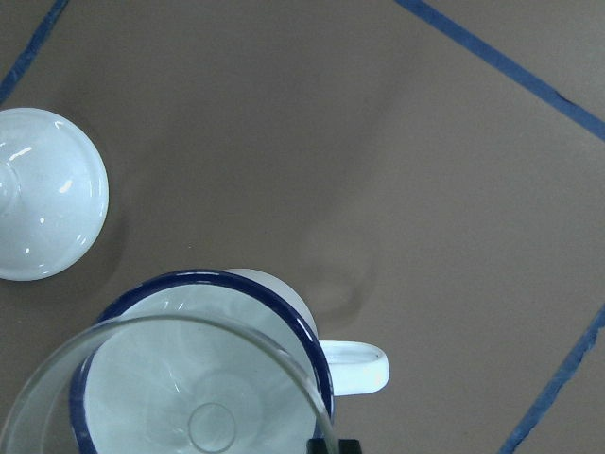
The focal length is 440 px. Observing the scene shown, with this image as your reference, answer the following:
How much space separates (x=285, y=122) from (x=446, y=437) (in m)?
0.219

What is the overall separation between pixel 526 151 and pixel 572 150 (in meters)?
0.028

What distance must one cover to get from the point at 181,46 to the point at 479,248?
0.227m

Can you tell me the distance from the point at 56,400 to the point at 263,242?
0.136 m

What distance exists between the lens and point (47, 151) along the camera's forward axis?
0.264 metres

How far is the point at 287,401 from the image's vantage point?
18.0 cm

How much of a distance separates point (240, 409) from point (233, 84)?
193 mm

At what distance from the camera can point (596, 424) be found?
26.6 centimetres

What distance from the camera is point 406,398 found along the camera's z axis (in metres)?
0.270

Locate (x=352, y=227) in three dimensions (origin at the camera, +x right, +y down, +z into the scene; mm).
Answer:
(31, -1, 274)

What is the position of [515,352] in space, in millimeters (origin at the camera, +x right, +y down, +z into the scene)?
(130, 75, 268)

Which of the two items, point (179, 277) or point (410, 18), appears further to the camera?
point (410, 18)

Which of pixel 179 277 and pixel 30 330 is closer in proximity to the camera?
pixel 179 277

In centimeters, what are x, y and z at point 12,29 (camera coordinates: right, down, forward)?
(-19.1, -13.1, 28.7)

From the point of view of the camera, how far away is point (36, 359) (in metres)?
0.281

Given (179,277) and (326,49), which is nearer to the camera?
(179,277)

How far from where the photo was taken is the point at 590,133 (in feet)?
0.883

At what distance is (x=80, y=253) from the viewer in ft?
0.894

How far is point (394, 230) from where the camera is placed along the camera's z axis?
273 mm

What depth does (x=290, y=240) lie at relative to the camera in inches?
10.84

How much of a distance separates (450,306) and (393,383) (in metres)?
0.059
